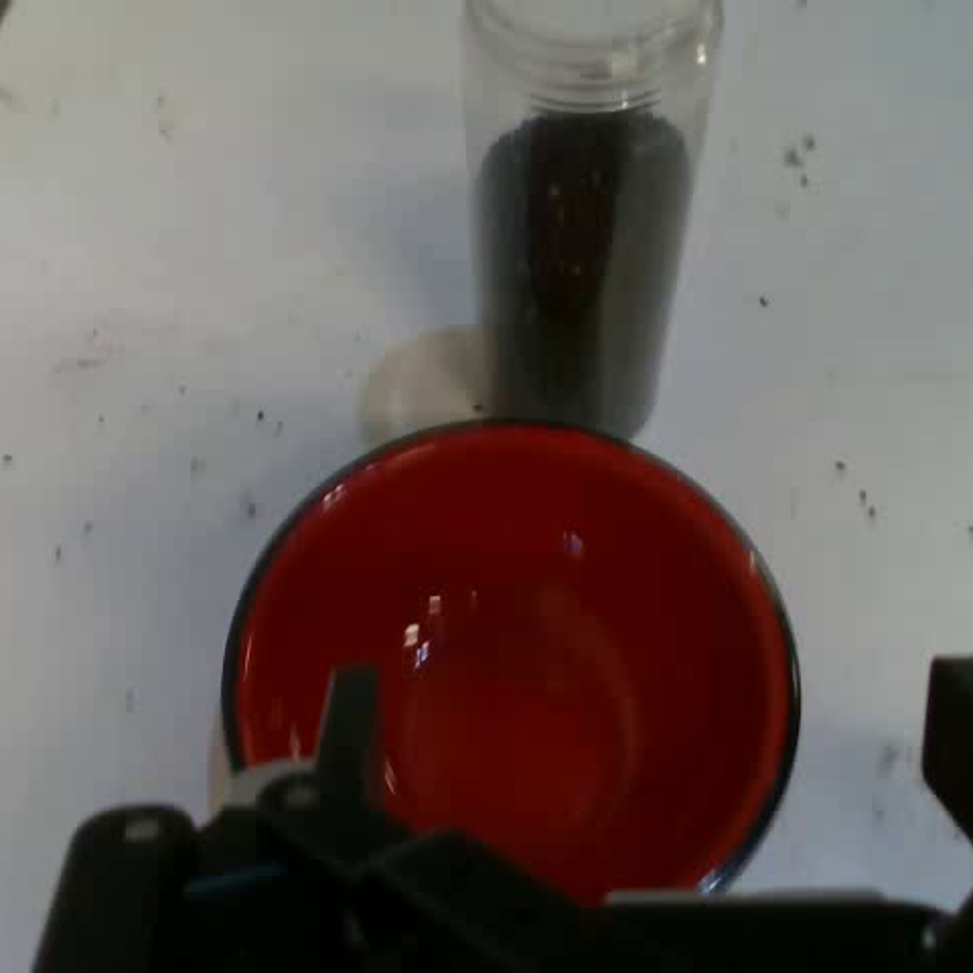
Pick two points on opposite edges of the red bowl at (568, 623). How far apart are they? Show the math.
Physical size ~ 15.5 cm
Edge pixels: (271, 543), (793, 746)
Size in pixels = sqrt((793 - 271)**2 + (746 - 543)**2) = 560 px
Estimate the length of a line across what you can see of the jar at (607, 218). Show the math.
Physical size ~ 6.0 cm
Edge pixels: (473, 218), (686, 218)
Size in pixels = 686 - 473 = 213 px
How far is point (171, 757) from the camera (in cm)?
39.3
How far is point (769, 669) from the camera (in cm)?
33.4
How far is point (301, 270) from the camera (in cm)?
49.0
